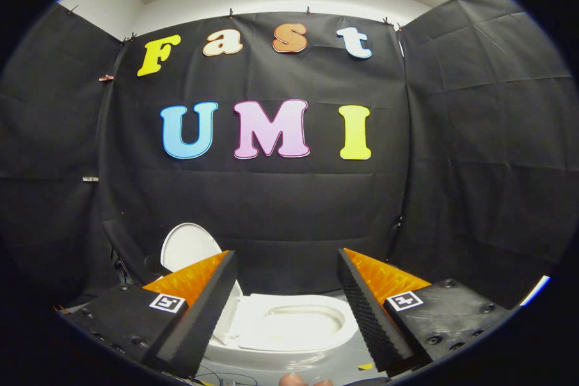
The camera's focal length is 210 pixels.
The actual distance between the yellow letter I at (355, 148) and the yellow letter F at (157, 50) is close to 1.416m.
